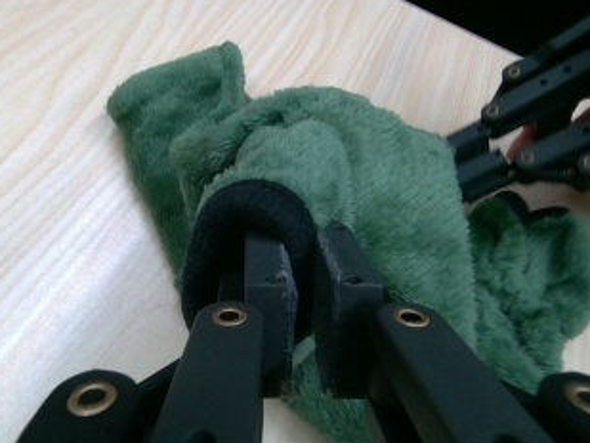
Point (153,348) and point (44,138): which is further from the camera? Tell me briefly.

Looks like point (44,138).

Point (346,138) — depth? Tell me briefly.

The depth is 134mm.

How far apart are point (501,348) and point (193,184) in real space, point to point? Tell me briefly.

Roughly 151mm.

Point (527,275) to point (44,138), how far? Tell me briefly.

Straight line: 248mm.

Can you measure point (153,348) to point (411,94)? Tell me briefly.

It comes to 240mm.

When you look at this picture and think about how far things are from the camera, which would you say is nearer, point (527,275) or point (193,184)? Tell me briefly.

The closer one is point (193,184).

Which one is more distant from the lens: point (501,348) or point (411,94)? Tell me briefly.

point (411,94)

